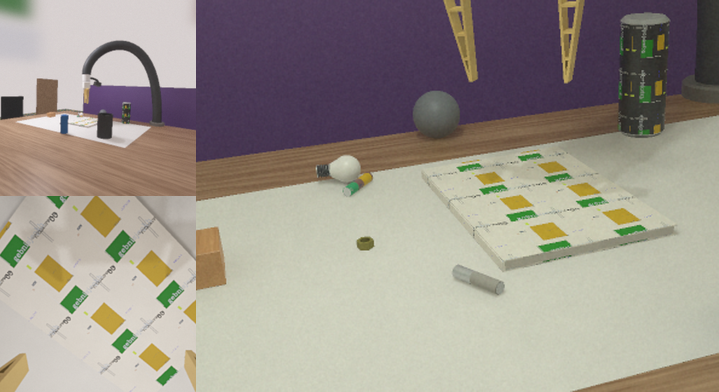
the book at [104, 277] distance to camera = 0.22 meters.
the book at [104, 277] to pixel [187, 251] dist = 0.09 meters.
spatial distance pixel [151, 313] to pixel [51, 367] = 0.13 meters.
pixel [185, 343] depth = 0.23 meters.
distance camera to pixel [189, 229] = 0.22 meters.
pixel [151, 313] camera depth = 0.23 meters.
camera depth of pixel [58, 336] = 0.24 meters.
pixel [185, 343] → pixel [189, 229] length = 0.12 meters.
